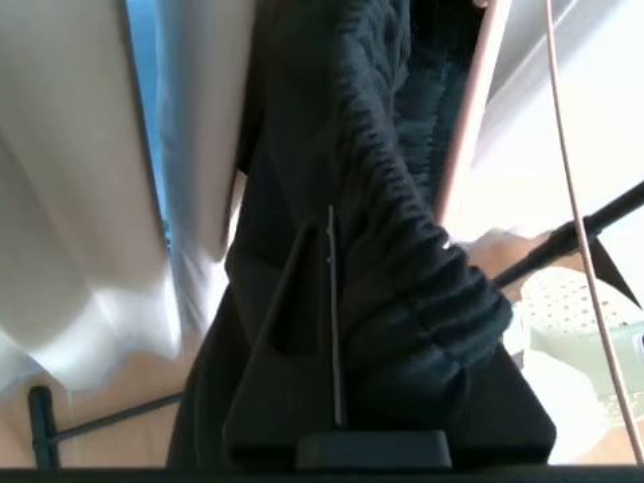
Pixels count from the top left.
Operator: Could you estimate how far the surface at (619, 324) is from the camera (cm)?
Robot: Around 113.7 cm.
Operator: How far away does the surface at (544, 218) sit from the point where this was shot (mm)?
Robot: Around 1330 mm.
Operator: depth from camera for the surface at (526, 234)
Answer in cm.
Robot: Around 142.0 cm.
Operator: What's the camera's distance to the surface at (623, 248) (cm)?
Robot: Around 147.3 cm.
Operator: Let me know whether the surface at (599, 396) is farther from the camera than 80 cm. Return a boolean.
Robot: True
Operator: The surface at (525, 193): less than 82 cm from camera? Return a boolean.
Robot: False
